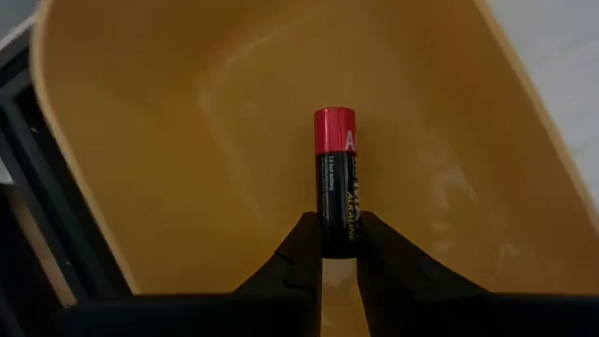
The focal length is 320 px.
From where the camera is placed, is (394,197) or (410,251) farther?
(394,197)

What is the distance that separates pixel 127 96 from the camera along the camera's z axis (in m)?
0.10

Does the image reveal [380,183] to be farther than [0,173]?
No

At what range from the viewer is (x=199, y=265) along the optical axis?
0.10 metres

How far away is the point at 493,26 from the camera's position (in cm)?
7.1

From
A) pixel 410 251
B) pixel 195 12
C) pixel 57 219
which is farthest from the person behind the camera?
pixel 57 219

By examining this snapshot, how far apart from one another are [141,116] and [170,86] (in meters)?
0.02

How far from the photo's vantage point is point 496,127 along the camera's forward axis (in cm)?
9.1

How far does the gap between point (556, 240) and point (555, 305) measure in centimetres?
7.0

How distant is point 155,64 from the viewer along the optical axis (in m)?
0.10

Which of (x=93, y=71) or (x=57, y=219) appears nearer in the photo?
(x=93, y=71)

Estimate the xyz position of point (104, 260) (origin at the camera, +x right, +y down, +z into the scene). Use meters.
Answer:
(-0.080, 0.038, 0.131)

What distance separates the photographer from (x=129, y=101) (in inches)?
3.78

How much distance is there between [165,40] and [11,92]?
0.09 m

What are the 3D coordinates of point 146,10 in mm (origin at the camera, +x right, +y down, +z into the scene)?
(-43, -45, 91)

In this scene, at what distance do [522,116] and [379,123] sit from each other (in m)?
0.05

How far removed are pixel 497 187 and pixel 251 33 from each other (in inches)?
3.97

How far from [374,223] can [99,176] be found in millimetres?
75

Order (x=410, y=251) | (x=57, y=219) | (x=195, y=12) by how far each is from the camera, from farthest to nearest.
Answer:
(x=57, y=219)
(x=195, y=12)
(x=410, y=251)

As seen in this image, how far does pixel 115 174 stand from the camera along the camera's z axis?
8.5 centimetres

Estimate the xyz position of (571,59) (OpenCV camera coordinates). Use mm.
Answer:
(91, -36, 103)

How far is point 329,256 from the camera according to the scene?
92 mm

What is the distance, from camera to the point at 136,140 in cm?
9.5
